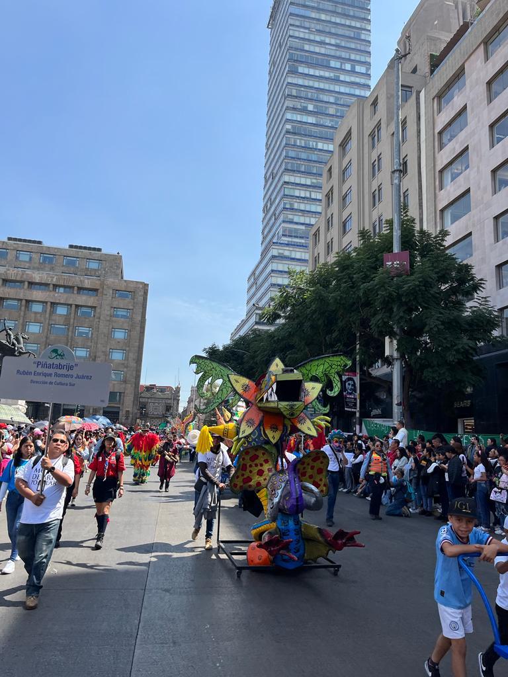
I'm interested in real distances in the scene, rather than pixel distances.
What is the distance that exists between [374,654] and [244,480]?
304cm

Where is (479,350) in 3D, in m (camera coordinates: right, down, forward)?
(10.50, 0.54, 23.23)

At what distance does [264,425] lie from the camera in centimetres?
711

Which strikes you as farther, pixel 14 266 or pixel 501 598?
pixel 14 266

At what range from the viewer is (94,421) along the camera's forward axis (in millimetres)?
33250

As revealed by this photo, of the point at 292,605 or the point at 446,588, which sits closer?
the point at 446,588

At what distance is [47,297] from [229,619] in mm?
66724

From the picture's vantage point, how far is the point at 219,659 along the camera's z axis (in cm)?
417

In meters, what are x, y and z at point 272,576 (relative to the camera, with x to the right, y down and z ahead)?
(0.24, 3.17, 6.63)

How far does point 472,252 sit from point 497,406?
8.30 m

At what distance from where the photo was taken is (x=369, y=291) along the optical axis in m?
20.4

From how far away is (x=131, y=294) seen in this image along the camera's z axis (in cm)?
6738

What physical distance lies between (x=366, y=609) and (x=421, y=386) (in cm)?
2027

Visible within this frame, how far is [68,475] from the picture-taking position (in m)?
5.52

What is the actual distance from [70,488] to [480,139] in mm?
26444

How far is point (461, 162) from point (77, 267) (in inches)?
2313

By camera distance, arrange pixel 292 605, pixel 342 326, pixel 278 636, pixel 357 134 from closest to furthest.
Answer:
pixel 278 636
pixel 292 605
pixel 342 326
pixel 357 134

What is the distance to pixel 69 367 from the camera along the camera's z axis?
8023 mm

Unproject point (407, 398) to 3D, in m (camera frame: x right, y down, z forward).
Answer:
(6.94, 2.70, 22.47)

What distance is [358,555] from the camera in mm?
8102

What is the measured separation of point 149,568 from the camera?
6.76m

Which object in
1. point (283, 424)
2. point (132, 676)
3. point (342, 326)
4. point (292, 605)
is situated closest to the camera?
point (132, 676)

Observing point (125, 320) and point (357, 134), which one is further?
point (125, 320)
